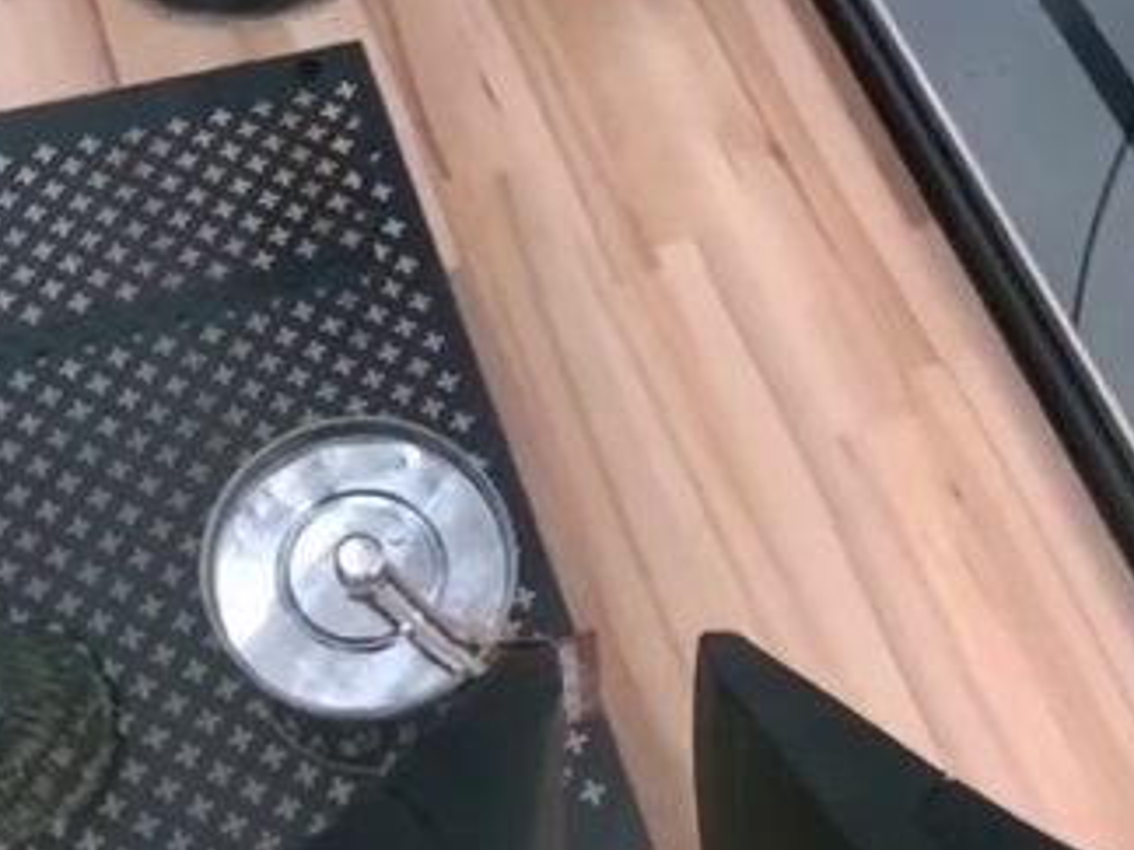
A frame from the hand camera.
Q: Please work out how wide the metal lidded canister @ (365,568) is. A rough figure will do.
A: 7 centimeters
